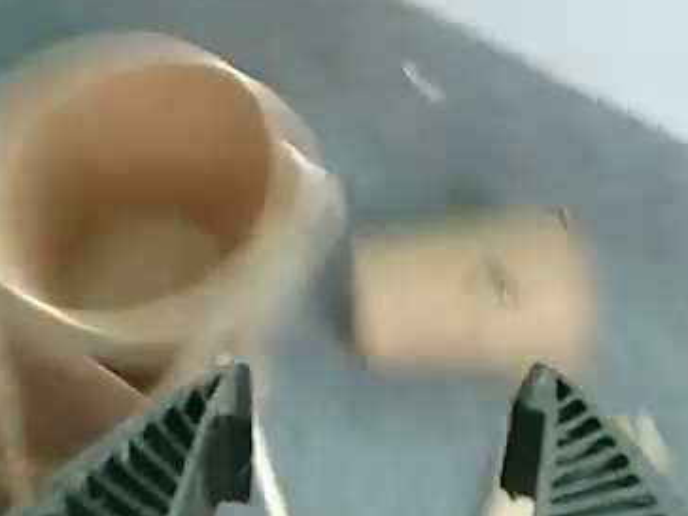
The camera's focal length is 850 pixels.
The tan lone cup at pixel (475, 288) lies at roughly 33.3 cm from the camera.
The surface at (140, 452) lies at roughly 10.4 cm from the camera.
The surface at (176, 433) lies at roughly 11.2 cm from the camera.
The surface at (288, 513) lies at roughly 34.2 cm from the camera.
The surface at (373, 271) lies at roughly 34.9 cm from the camera.
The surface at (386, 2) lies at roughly 46.9 cm from the camera.
